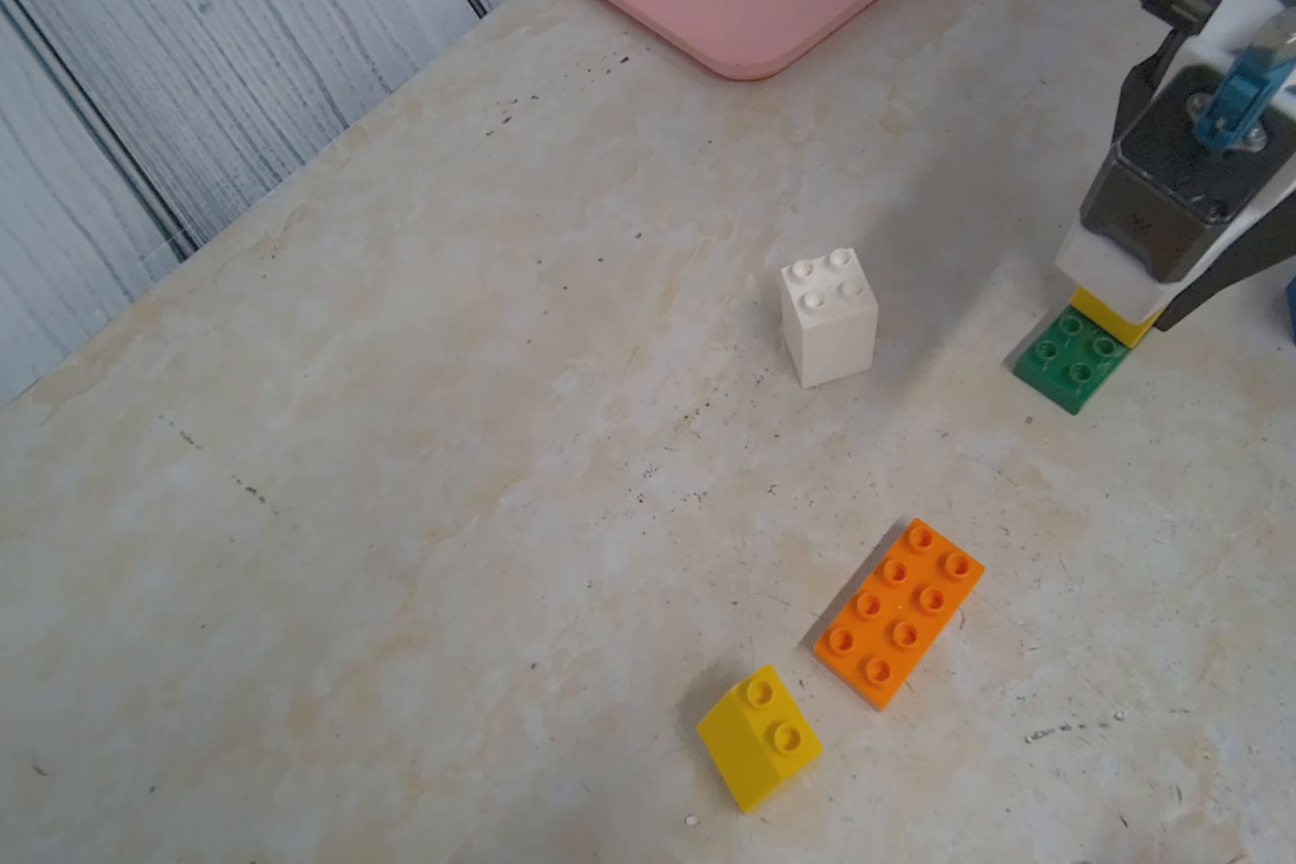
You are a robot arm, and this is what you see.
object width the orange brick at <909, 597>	3.0 cm
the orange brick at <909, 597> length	6.2 cm
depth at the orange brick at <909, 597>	25.0 cm
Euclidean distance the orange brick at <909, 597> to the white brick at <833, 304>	10.9 cm
